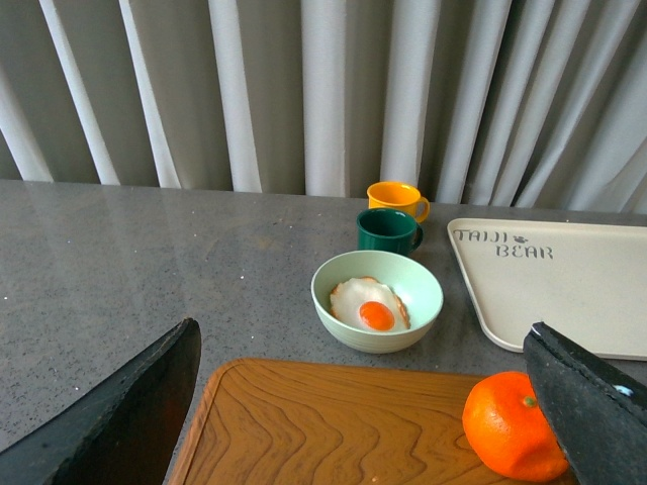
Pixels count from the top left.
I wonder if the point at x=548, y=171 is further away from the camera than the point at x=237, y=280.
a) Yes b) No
a)
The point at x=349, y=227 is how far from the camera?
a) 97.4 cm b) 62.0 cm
b)
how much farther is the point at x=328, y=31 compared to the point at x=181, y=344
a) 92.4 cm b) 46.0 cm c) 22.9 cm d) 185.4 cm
b)
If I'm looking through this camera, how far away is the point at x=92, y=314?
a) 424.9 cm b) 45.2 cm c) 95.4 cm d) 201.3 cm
b)
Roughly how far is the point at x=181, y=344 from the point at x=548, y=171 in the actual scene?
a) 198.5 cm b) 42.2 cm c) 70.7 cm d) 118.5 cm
c)
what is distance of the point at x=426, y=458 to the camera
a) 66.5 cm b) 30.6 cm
b)
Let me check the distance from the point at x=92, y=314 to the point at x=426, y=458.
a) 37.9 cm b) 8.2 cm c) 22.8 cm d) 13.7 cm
a)
